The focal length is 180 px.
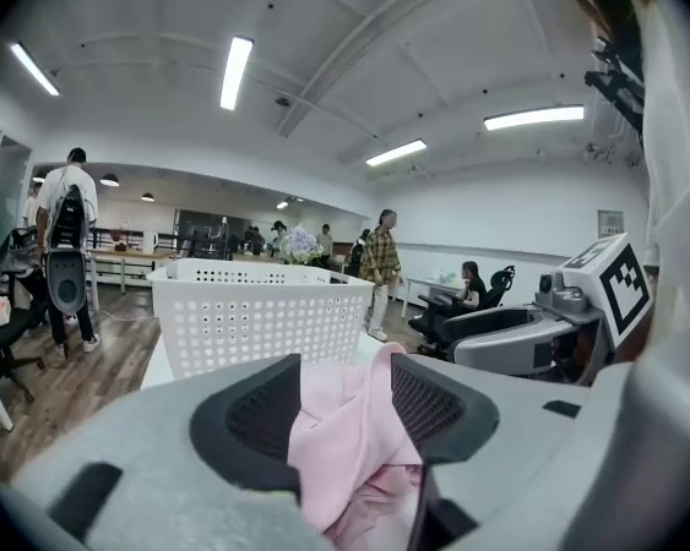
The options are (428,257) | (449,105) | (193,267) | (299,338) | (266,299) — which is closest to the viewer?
(266,299)

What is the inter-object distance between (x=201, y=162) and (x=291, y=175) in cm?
177.2

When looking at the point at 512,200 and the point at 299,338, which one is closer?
the point at 299,338

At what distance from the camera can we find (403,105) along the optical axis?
7.118 ft

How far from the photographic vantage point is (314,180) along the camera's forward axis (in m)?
3.828

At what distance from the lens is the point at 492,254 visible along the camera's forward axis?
286.4cm

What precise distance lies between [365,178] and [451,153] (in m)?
2.300

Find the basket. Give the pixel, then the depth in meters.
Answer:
(262,315), 0.228 meters

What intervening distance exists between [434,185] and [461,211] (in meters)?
0.898

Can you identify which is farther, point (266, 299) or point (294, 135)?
point (294, 135)

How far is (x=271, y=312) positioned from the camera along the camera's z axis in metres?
0.235

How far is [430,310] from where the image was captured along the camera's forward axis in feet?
5.084

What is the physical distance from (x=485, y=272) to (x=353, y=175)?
379.5 centimetres

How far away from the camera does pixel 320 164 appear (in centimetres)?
383.0

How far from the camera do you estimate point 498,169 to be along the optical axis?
256.0cm

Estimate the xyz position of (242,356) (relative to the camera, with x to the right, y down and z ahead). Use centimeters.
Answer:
(-13.9, 11.1, 22.2)

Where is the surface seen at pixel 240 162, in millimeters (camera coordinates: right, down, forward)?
(-2000, -2144, 2898)

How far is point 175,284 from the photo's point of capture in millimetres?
158
